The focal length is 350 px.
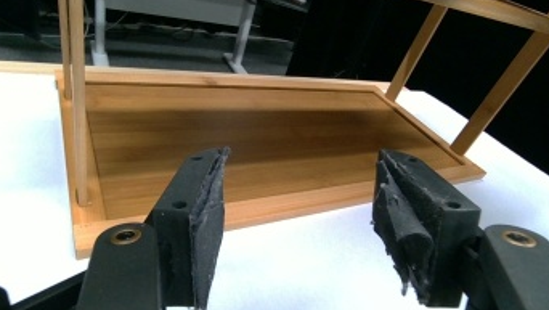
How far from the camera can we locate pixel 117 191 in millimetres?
253

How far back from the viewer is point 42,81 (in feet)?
1.13

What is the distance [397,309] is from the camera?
249 millimetres

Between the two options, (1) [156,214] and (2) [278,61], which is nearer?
(1) [156,214]

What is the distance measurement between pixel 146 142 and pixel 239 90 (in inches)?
6.36

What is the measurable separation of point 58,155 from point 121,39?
1.92 m

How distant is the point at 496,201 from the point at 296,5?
1.91 meters

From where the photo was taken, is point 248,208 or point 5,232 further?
point 248,208

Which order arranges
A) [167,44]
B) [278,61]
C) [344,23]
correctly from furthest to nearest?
1. [278,61]
2. [167,44]
3. [344,23]

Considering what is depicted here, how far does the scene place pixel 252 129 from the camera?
374 millimetres

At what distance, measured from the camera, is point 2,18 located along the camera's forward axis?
1464mm

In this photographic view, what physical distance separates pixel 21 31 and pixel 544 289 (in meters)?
1.89

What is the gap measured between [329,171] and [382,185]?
0.857ft

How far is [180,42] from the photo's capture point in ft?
7.05

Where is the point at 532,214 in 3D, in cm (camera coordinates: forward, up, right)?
(42.2, -7.2, 31.3)

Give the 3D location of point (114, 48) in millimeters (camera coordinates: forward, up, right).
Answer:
(1824, 558, -841)

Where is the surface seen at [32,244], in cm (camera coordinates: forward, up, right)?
(20.7, -5.4, -14.6)

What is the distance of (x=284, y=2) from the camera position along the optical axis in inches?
81.17

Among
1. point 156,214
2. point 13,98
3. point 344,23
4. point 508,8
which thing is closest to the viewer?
point 156,214

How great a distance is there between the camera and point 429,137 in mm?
491

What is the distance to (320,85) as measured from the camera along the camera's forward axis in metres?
0.52

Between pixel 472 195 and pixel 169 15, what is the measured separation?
1709 millimetres

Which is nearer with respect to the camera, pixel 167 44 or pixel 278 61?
pixel 167 44
